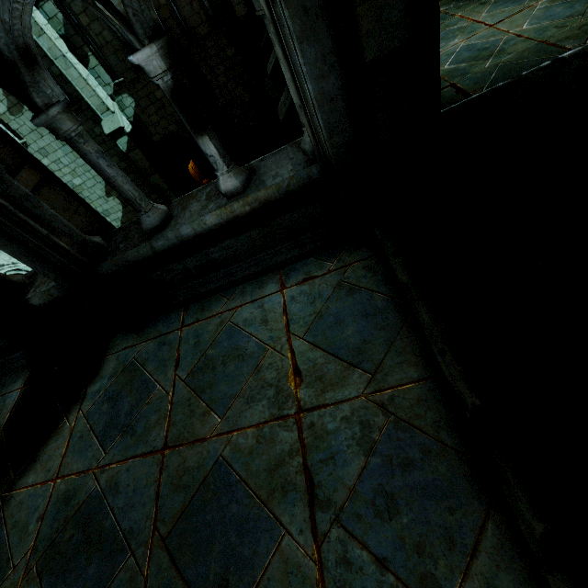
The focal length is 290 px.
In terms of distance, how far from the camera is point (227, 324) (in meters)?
3.34

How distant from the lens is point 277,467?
2.27 metres

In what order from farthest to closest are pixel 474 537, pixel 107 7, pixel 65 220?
pixel 65 220 → pixel 107 7 → pixel 474 537

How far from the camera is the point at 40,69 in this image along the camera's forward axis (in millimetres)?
2143

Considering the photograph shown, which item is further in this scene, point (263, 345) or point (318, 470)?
point (263, 345)

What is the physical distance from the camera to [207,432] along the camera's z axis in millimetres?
2674

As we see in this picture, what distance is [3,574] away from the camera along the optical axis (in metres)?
2.65

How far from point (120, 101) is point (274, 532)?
14936 millimetres

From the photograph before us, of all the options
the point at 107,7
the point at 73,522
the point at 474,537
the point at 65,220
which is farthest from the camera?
the point at 65,220

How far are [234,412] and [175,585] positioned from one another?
3.92ft

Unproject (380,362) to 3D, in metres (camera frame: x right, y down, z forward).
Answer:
(0.72, 0.56, 2.42)

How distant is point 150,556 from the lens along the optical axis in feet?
7.42

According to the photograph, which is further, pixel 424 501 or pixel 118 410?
pixel 118 410

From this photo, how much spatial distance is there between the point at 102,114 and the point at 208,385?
13.4 metres

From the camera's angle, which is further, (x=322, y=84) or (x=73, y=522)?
(x=73, y=522)

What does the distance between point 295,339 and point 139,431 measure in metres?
1.84

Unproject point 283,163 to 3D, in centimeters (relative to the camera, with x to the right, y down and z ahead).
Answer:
(-11, -130, 295)

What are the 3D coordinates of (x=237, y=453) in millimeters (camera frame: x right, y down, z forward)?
(-471, 1330, 2453)

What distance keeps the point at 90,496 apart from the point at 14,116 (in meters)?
15.5

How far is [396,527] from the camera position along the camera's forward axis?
1.81 meters

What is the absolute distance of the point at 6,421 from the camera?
3906 millimetres

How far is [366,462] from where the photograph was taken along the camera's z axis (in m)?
2.06

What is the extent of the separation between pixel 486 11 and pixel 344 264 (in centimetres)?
413
